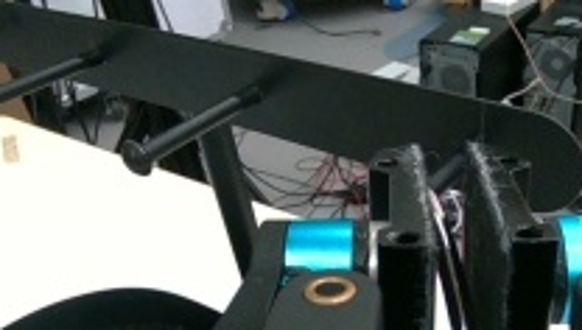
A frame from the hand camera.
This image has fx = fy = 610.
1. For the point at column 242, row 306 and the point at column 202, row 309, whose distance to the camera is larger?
That would be the point at column 202, row 309.
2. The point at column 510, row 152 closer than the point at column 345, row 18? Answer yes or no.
Yes.
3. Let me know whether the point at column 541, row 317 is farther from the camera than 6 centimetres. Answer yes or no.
Yes.
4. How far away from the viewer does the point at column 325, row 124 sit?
Estimated at 16.2 centimetres.
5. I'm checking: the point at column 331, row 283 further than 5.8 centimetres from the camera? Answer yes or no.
Yes.
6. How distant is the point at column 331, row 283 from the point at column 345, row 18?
Around 275.7 centimetres.
